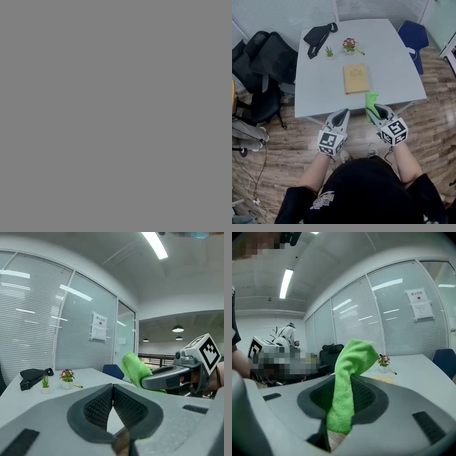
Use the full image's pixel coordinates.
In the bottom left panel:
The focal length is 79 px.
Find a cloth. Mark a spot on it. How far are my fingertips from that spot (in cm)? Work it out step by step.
Where the fingertips would meet: at (115, 382), depth: about 11.0 cm
Cloth: at (136, 370), depth: about 15.9 cm
Ahead = object depth - fingertip depth = 15.9 - 11.0 = 4.9 cm
Right of the fingertips: about 4.8 cm
Down from the fingertips: about -0.2 cm
Distance = sqrt(ahead^2 + right^2 + down^2) = sqrt(4.9^2 + 4.8^2 + (-0.2)^2) = 6.9 cm
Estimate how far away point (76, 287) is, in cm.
106.6
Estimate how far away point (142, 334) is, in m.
3.635
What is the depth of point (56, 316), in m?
0.908
